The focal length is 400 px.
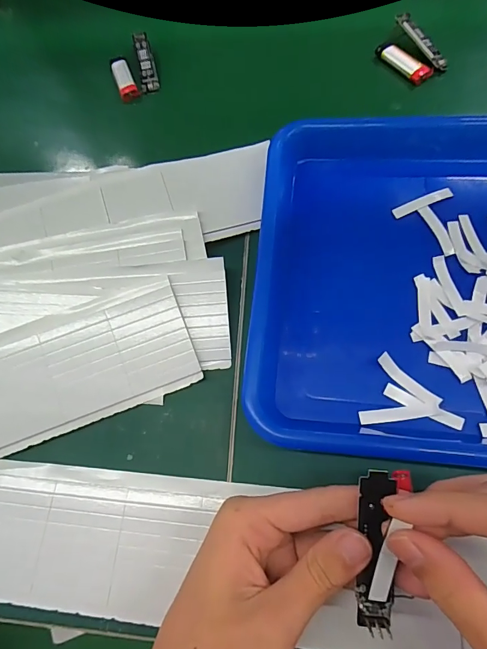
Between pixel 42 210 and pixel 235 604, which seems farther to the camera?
pixel 42 210

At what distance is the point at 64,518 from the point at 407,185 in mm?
342

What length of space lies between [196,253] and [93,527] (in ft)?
0.64

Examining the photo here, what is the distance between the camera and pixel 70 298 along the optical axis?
0.28 meters

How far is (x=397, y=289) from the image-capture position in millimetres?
277

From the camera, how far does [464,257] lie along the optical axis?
28.1cm

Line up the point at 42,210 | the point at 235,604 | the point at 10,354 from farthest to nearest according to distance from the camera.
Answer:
the point at 42,210, the point at 10,354, the point at 235,604

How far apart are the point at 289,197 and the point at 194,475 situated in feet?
0.68

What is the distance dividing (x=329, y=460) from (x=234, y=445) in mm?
63

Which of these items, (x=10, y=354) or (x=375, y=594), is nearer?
(x=375, y=594)

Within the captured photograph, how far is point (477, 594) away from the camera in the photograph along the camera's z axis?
0.14 metres

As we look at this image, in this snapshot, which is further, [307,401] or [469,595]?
[307,401]

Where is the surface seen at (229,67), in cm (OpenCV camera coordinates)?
(-3.7, -67.7, 104.0)

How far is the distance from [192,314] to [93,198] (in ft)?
0.41

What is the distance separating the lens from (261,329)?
10.07 inches

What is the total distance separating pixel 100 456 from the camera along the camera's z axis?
0.873 ft

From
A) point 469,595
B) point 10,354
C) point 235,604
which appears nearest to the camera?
point 469,595

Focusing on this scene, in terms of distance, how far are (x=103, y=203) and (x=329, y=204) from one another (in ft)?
0.58

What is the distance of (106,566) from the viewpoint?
0.782ft

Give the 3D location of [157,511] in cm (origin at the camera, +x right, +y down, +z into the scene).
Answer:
(-5.4, 11.8, 24.8)

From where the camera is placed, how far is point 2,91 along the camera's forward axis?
0.92 m

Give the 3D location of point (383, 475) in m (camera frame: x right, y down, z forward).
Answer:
(0.067, 0.072, 0.188)

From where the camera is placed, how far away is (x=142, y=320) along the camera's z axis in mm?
276
